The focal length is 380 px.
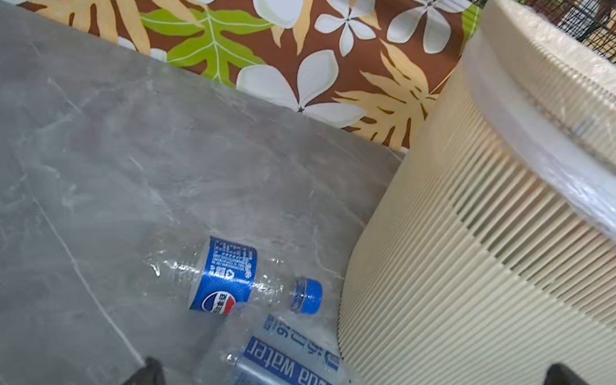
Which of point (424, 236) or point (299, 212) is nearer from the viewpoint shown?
point (424, 236)

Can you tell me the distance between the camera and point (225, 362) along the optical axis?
279 mm

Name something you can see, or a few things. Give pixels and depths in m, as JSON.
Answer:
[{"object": "Pepsi bottle", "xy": [221, 275], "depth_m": 0.322}, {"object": "cream ribbed bin", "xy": [487, 278], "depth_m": 0.233}]

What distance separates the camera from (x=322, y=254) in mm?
454

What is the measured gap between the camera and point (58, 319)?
1.021 ft

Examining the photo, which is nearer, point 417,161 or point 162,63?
point 417,161

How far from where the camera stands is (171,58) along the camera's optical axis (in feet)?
2.045

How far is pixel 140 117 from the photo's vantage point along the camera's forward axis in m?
0.489

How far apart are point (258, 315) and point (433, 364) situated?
0.141 meters

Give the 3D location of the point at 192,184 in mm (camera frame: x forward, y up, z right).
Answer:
(449, 10, -127)

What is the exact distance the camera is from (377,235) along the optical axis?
0.376m

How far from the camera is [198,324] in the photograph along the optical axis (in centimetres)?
34.5

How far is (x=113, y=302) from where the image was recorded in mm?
334

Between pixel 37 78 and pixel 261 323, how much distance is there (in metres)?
0.383

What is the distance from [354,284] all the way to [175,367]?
0.171m

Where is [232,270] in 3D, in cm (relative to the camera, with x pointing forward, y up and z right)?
(32.7, -5.9, -6.0)

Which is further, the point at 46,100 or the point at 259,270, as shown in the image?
the point at 46,100

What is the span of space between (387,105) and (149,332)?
1.659 ft
